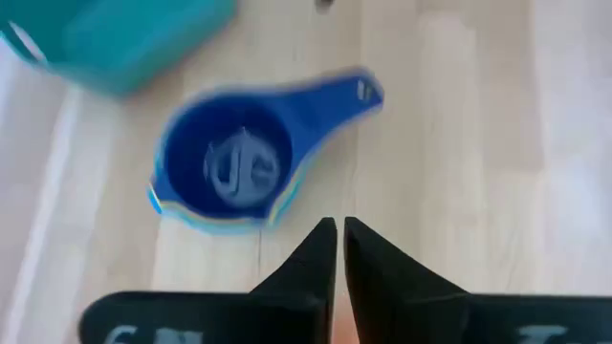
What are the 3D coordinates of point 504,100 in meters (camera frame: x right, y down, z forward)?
(0.155, -0.059, 0.242)

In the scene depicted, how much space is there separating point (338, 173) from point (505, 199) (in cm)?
12.3

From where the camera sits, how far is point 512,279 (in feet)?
0.70

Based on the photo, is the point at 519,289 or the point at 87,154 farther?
the point at 87,154

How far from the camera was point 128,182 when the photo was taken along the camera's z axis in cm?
23.0

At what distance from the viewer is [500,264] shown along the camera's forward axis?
0.706 ft

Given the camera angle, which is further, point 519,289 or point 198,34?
point 198,34

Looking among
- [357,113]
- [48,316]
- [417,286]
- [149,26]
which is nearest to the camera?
[417,286]

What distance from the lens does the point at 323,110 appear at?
18.4cm

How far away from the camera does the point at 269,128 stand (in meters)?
0.20

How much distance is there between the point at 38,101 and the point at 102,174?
85mm

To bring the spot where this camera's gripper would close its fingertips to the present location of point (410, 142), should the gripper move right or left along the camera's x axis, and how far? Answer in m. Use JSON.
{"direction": "right", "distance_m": 0.068}

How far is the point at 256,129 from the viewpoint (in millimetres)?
212

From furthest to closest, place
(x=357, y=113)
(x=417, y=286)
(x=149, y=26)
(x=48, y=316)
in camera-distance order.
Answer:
(x=149, y=26) > (x=48, y=316) > (x=357, y=113) > (x=417, y=286)

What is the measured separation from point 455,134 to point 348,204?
100 millimetres

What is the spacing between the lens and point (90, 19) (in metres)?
0.25

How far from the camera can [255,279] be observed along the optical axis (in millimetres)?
214

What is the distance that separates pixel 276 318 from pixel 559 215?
26.4cm

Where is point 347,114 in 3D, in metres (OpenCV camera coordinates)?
(0.023, -0.036, 0.184)

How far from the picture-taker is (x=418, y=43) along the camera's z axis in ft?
0.83

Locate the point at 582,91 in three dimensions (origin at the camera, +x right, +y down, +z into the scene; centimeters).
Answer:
(21.8, -6.7, 24.3)

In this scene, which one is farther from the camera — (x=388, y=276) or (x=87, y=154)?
(x=87, y=154)

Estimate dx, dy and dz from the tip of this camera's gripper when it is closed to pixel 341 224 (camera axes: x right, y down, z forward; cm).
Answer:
(1.4, 1.6, 11.4)

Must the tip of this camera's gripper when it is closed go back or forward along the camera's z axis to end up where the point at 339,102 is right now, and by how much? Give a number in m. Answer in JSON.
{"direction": "forward", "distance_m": 0.077}

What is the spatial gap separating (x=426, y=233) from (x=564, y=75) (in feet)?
0.57

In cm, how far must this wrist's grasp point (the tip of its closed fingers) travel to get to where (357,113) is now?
9.6

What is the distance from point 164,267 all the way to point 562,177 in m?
0.30
